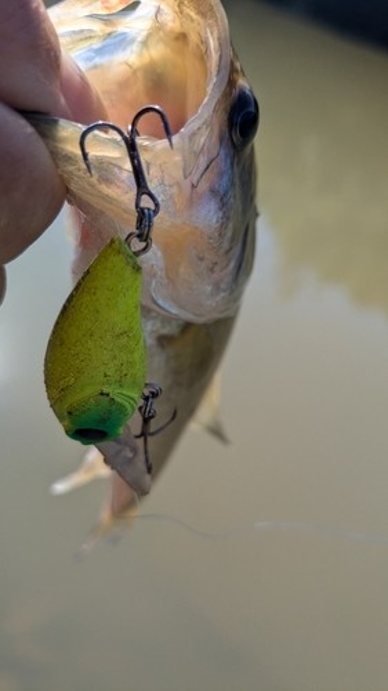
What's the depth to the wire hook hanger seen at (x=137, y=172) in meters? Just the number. 0.201
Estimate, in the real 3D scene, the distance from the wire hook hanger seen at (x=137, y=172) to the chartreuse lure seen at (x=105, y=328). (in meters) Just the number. 0.033
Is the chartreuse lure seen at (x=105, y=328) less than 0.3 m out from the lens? yes
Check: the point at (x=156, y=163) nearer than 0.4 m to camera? yes
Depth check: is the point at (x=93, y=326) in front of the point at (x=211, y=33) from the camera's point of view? yes
